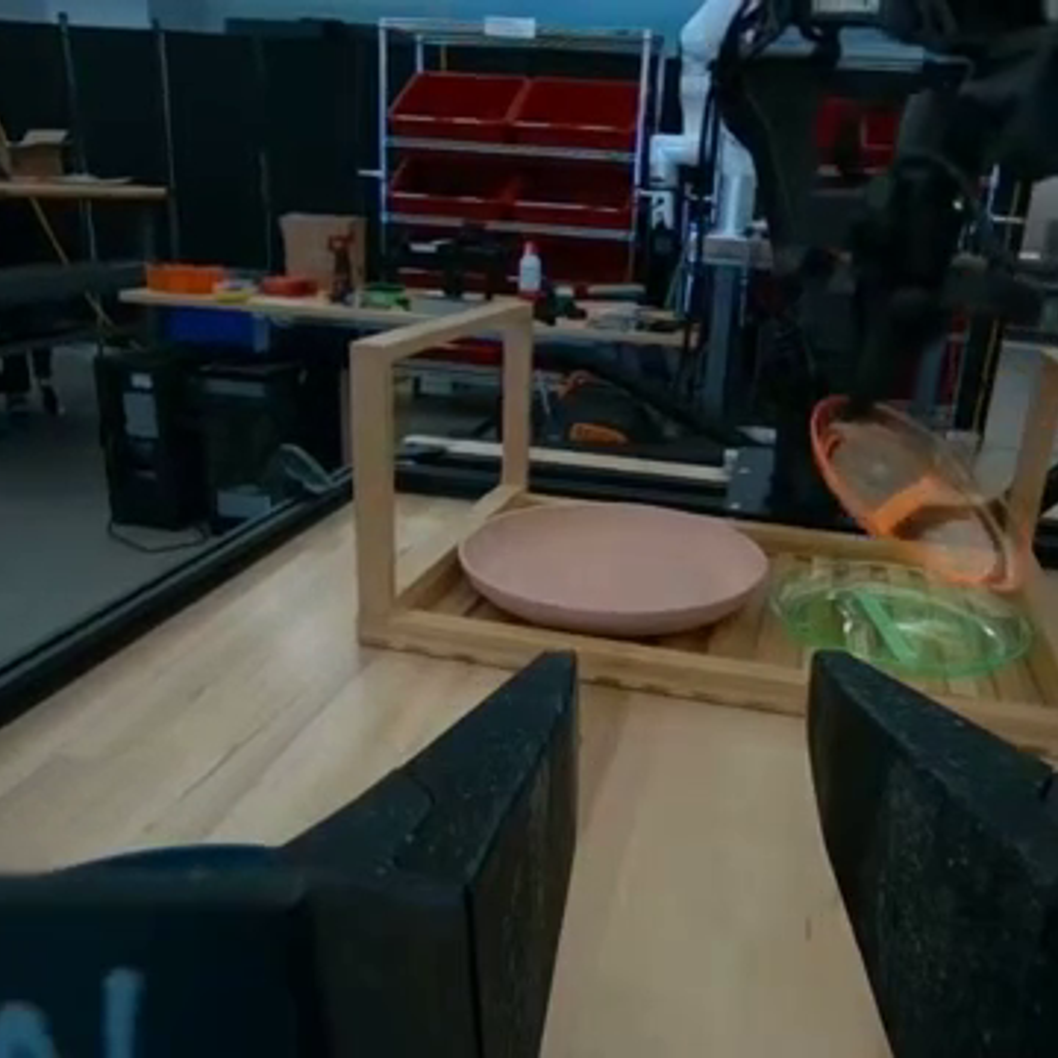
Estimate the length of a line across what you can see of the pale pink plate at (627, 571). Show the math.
Physical span: about 19.1 cm
Edges: (459, 560), (761, 579)
Span in the image = sqrt((761 - 459)^2 + (579 - 560)^2) = 303 px
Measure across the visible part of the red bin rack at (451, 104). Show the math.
Physical span: about 42.0 cm
Edges: (395, 102), (513, 110)
Span in the image = sqrt((513 - 395)^2 + (110 - 102)^2) = 118 px
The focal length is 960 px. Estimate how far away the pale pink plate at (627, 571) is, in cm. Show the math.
Depth = focal length * physical span / span in the image = 960 * 19.1 / 303 = 60.5 cm
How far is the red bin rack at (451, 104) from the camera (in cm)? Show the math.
Depth = focal length * physical span / span in the image = 960 * 42.0 / 118 = 341.7 cm
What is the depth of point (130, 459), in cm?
319.5
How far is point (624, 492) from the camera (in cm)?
82.5
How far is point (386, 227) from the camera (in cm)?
343.5
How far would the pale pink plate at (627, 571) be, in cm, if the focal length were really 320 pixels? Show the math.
Depth = focal length * physical span / span in the image = 320 * 19.1 / 303 = 20.2 cm
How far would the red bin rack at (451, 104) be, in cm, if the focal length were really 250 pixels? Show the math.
Depth = focal length * physical span / span in the image = 250 * 42.0 / 118 = 89.0 cm
